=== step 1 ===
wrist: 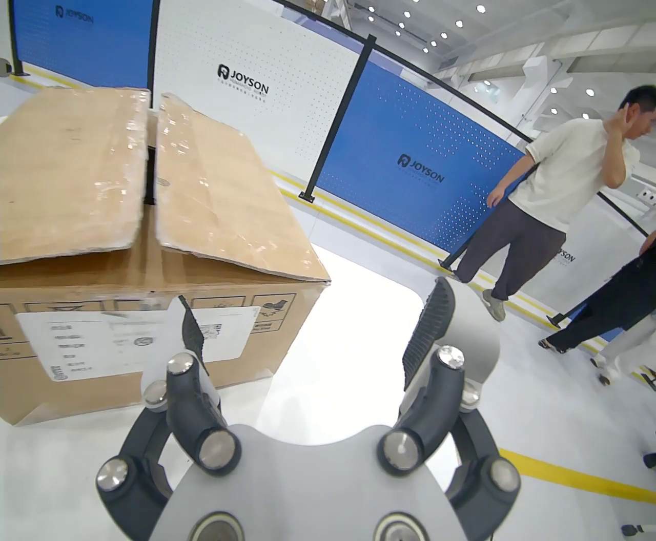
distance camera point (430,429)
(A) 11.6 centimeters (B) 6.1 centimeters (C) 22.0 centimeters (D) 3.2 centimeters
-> (B) 6.1 centimeters
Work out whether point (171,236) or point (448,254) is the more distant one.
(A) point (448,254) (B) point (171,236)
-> (A) point (448,254)
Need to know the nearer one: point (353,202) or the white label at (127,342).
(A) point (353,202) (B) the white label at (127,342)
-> (B) the white label at (127,342)
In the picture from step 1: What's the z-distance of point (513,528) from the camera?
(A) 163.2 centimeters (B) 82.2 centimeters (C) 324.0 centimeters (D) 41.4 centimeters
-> (B) 82.2 centimeters
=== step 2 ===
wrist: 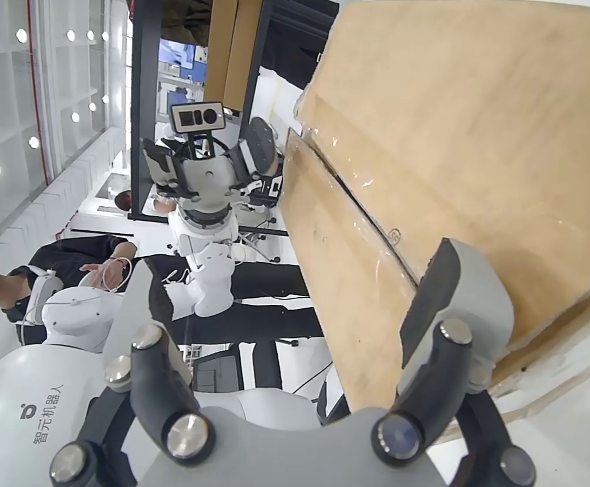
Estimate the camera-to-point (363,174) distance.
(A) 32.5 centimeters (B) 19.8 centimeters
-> (B) 19.8 centimeters
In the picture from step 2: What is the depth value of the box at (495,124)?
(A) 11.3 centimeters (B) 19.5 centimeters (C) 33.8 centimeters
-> (A) 11.3 centimeters
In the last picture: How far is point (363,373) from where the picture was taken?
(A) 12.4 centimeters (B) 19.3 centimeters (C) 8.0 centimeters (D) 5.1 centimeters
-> (B) 19.3 centimeters
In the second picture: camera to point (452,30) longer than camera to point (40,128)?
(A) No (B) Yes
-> (A) No
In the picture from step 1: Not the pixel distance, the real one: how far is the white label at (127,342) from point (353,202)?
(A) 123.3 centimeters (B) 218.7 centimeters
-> (B) 218.7 centimeters
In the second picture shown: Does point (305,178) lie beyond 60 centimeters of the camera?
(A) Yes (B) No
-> (B) No
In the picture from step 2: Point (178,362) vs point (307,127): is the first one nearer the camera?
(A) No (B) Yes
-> (B) Yes
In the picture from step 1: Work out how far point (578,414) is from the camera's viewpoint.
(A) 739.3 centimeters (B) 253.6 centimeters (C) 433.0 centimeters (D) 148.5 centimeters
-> (D) 148.5 centimeters
